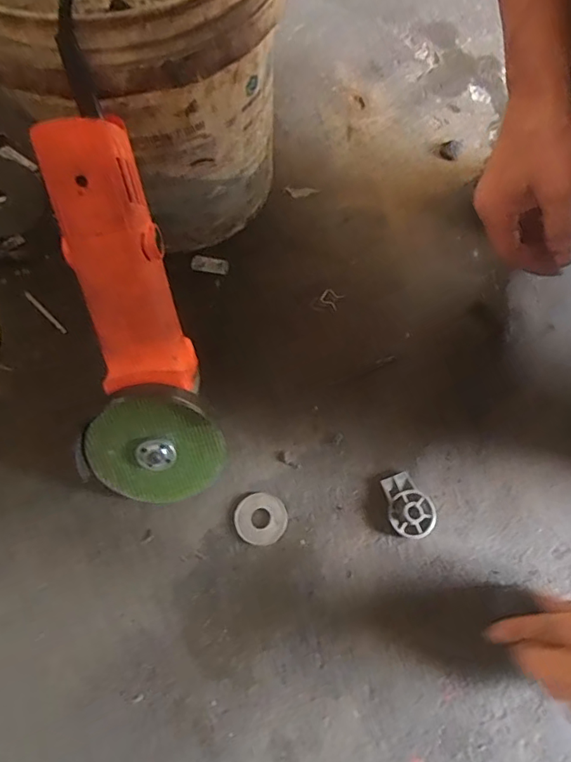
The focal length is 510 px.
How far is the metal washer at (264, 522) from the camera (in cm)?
43.2
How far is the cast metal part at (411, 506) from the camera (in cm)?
43.5
